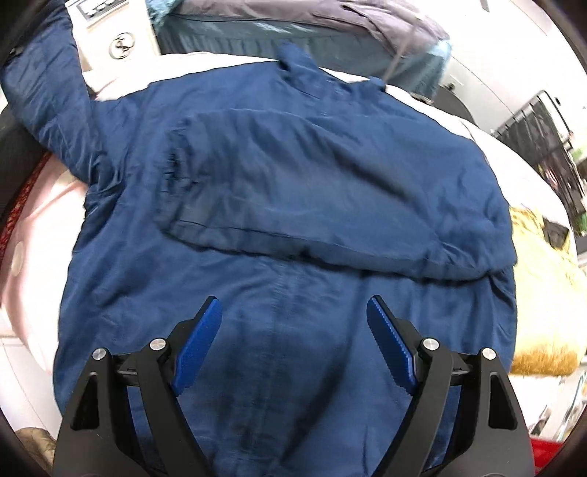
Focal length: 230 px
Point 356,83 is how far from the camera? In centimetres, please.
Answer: about 25.3 centimetres
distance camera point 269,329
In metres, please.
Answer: about 0.195 metres
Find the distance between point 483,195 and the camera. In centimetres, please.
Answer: about 21.0 centimetres
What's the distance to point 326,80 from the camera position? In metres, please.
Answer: about 0.259 metres
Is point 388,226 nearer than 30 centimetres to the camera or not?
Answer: yes
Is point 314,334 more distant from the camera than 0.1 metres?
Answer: yes
